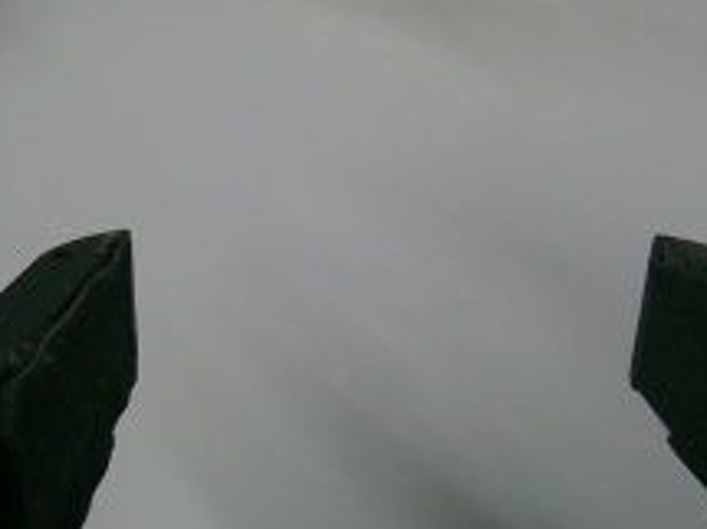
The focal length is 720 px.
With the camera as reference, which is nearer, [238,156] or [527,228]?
[527,228]

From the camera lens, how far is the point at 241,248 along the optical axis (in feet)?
0.634

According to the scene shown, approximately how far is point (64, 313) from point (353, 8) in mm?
194

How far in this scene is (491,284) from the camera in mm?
169

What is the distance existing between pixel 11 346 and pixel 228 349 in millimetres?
110

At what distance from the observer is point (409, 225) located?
18.4cm

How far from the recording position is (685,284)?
88 mm

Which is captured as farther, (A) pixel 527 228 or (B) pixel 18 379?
(A) pixel 527 228

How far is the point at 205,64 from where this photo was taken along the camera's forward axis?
245 millimetres

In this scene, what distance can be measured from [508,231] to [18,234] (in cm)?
14.9

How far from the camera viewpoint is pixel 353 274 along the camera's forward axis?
18.0 centimetres

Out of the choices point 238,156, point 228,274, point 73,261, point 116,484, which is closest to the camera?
point 73,261

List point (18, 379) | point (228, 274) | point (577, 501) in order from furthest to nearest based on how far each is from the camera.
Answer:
1. point (228, 274)
2. point (577, 501)
3. point (18, 379)

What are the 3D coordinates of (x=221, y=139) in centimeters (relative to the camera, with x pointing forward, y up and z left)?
(22.0, 3.9, 4.1)

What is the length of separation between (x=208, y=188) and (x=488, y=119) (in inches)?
3.26

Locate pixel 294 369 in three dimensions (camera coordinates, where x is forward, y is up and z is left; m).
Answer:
(0.169, -0.025, 0.014)

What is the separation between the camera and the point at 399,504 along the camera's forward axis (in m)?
0.146

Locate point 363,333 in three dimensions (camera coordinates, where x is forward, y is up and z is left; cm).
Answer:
(16.9, -1.6, -0.2)

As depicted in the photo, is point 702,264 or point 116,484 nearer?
point 702,264

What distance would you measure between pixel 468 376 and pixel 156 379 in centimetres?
7.6

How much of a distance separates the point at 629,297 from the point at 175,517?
0.109 m

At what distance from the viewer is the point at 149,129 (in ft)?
0.760

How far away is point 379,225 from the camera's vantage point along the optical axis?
0.186 meters
